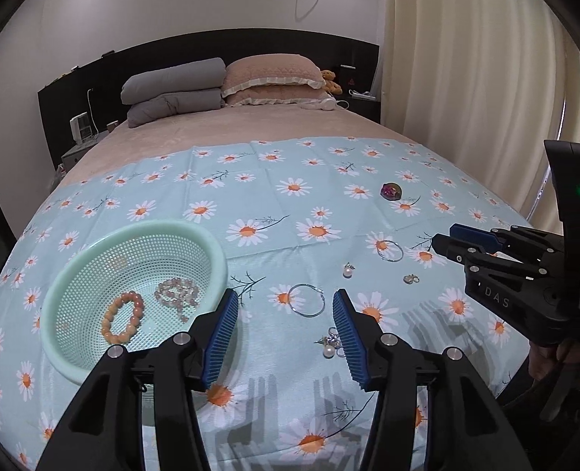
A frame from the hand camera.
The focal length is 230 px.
**Determine the additional camera distance of the spot at (187,53) over the spot at (414,344). (Unit: centimeters) Use a full sentence.**
Compared with the spot at (414,344), the spot at (187,53) is farther from the lens by 94.2 cm.

**Okay, how far behind the spot at (232,358) does the spot at (269,128) sit, in centimeters? Use a full sentence.**
The depth gap between the spot at (232,358) and the farther spot at (269,128) is 58.7 cm.

**depth from camera for the spot at (118,280)
(Unit: centimeters) Use a full sentence.**
Seen from the camera, the spot at (118,280) lies at a depth of 23.6 cm.

**Can you measure the spot at (269,128) to the spot at (253,179), in centimeters? Use a full sentence.**
The vector from the spot at (269,128) to the spot at (253,179) has a length of 42.7 cm.

**How far is the spot at (187,53) away from the spot at (118,280), in centimeters? Use a full sentence.**
The spot at (118,280) lies at a distance from the spot at (187,53) of about 170.0 cm.

**Estimate how far the spot at (95,193) lies from the spot at (414,344) in the physical scene. (Unit: centimeters) Use a full sentence.**
The distance of the spot at (414,344) from the spot at (95,193) is about 71.2 cm.

**please estimate depth for the spot at (253,179)
(Unit: centimeters) Use a full sentence.**
Relative to the camera, the spot at (253,179) sits at a depth of 45.6 cm.

**Tell me the distance between the camera and the spot at (95,193). (Unit: centimeters) Use a full sentence.**
The distance from the camera to the spot at (95,193) is 43.6 cm.

